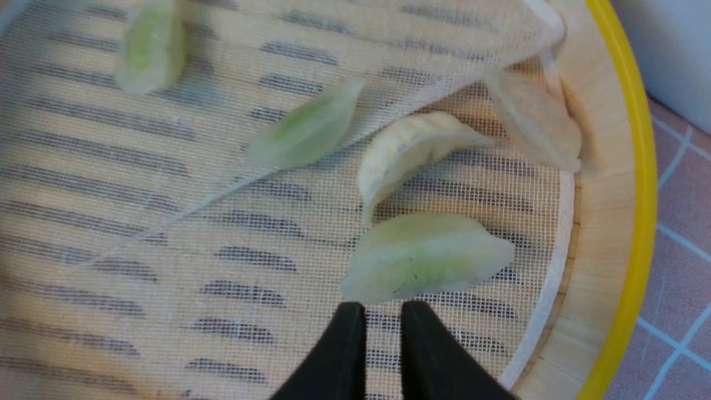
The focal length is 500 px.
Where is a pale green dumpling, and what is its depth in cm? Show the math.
Pixel: (425, 253)
Opposite edges: (350, 264), (508, 241)
Size in pixels = sqrt((508 - 350)**2 + (264 - 241)**2) = 160 px
Physical size ~ 6.1 cm
Distance = focal length * physical size / size in pixels = 500 * 6.1 / 160 = 19.1 cm
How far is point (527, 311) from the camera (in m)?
0.199
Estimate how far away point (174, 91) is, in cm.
19.7
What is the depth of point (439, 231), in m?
0.185
